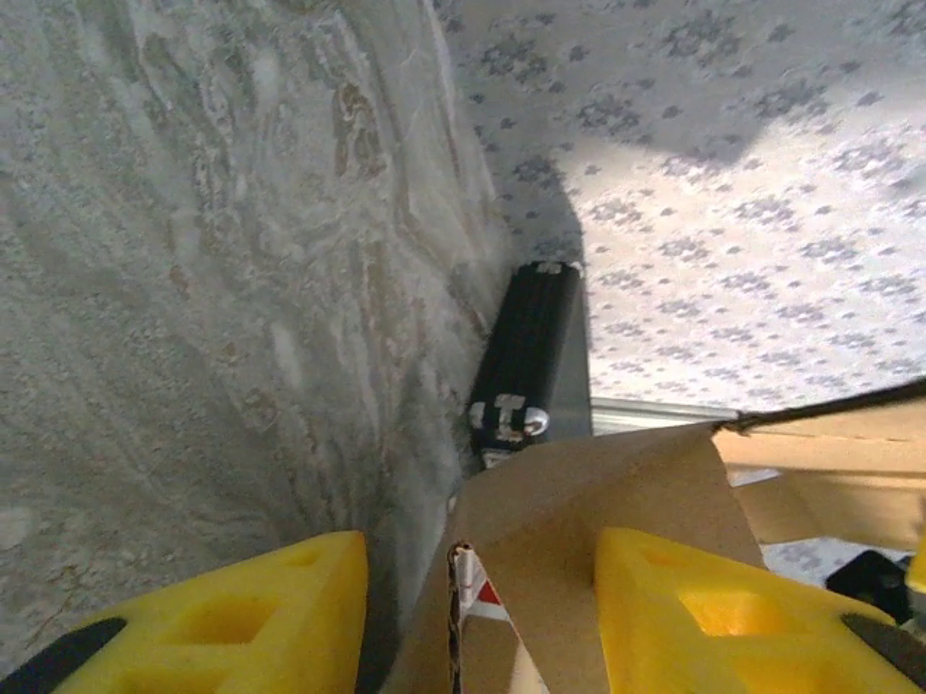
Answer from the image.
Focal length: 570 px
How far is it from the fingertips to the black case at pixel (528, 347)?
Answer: Approximately 0.401m
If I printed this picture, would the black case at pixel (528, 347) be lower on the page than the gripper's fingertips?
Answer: No
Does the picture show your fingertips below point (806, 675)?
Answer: No
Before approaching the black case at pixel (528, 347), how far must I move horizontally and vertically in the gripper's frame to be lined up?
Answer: Right 0.045m / down 0.139m
